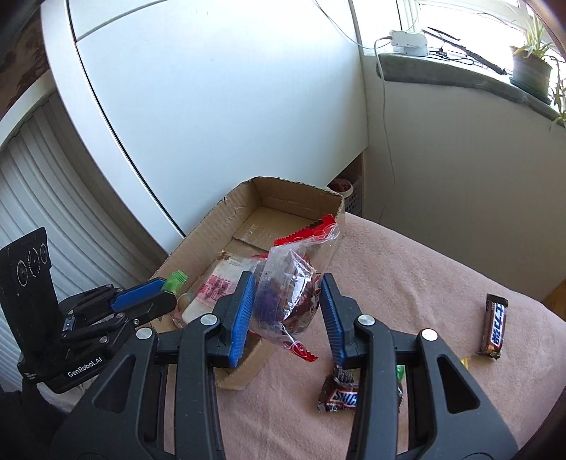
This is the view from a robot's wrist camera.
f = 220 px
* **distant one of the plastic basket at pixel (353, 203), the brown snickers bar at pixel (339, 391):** plastic basket
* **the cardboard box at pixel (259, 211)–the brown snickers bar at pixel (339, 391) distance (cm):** 29.3
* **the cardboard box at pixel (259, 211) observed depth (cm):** 36.8
